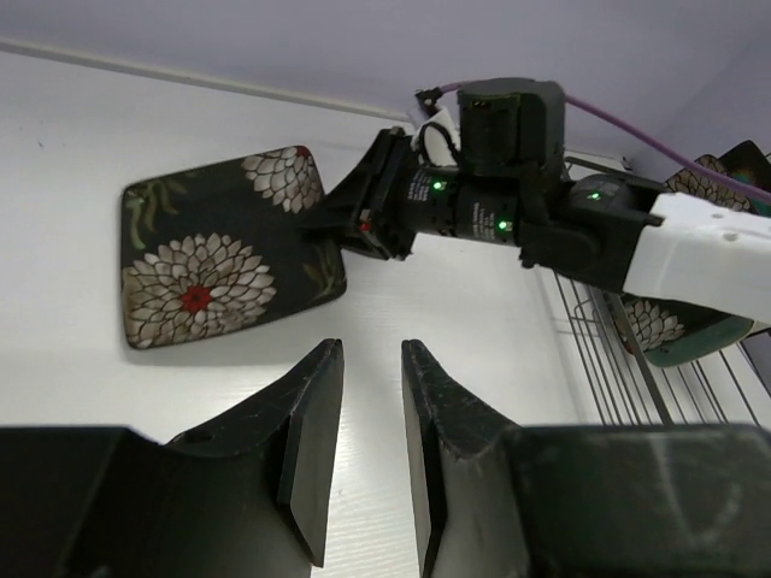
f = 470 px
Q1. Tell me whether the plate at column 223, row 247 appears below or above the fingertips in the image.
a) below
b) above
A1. b

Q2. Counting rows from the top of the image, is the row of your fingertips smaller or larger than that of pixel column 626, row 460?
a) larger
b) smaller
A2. b

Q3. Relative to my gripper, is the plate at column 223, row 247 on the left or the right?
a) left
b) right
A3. a

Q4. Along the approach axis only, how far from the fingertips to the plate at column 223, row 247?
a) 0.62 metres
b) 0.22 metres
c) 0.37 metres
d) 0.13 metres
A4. b

